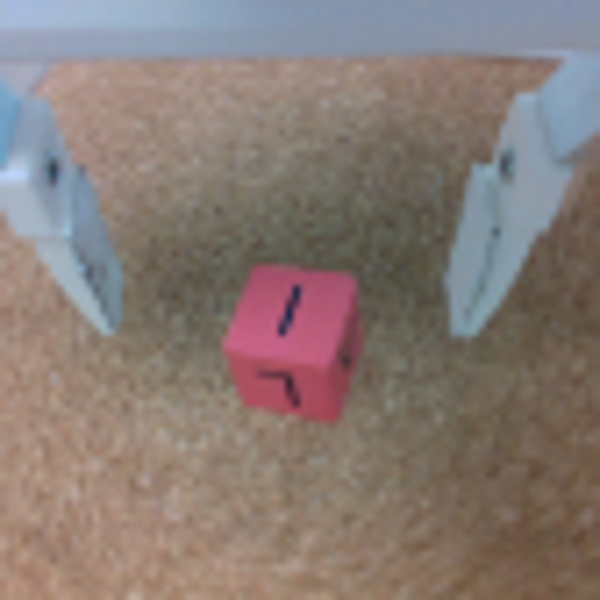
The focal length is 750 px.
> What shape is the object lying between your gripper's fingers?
It's a cube.
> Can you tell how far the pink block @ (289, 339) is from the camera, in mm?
About 226 millimeters
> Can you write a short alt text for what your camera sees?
A pinkish-red block with dark markings sits on a speckled brown surface between two pale gripper fingers.
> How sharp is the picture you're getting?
It's rather blurry and low in detail, though the main shapes are still easy to make out.
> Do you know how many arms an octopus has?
An octopus has eight arms.
